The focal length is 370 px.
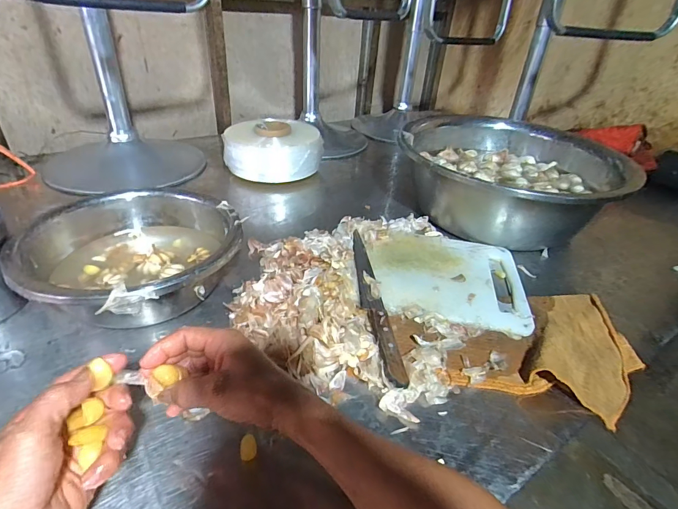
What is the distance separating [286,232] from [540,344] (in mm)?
491

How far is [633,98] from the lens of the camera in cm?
107.4

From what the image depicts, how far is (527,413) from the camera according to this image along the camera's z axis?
0.45m

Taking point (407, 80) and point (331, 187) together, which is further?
point (407, 80)

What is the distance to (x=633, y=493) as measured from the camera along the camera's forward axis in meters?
1.20

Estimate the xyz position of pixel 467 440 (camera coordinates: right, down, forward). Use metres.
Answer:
(0.143, 0.208, 0.413)

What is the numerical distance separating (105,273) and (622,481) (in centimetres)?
161.8

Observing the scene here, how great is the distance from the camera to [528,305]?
589 millimetres

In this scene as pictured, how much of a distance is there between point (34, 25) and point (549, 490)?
1.93 meters

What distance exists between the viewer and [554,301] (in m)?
0.61

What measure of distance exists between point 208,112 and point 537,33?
101.9 centimetres

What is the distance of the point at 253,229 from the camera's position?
2.495 ft

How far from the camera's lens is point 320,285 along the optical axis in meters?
0.58

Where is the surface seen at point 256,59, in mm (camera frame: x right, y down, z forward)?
(-280, -665, 1264)

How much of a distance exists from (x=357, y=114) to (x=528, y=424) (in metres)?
1.41

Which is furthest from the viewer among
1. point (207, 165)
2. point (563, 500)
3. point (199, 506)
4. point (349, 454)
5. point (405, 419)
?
point (563, 500)

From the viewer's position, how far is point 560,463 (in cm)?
121.5

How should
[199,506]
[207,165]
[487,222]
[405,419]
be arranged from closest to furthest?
[199,506]
[405,419]
[487,222]
[207,165]

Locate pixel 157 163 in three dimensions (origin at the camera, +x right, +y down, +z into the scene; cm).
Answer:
(-46.4, -23.1, 95.0)

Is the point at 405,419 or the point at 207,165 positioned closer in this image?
the point at 405,419

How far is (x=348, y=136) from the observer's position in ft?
4.67

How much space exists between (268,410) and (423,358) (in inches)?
9.53

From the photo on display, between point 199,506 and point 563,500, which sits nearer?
point 199,506
